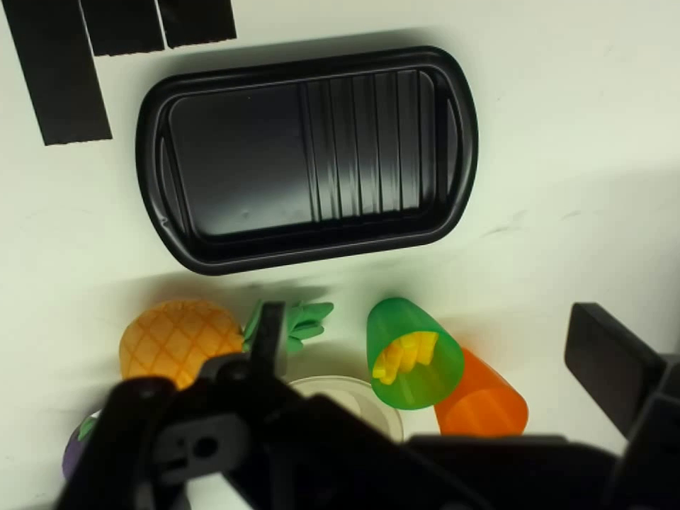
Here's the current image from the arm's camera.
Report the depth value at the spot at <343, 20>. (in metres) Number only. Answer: 0.387
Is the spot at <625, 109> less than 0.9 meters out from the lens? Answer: Yes.
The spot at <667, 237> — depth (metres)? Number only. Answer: 0.500
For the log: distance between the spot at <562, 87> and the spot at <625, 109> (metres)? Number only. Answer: 0.061
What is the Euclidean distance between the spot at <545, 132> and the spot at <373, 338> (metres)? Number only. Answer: 0.224
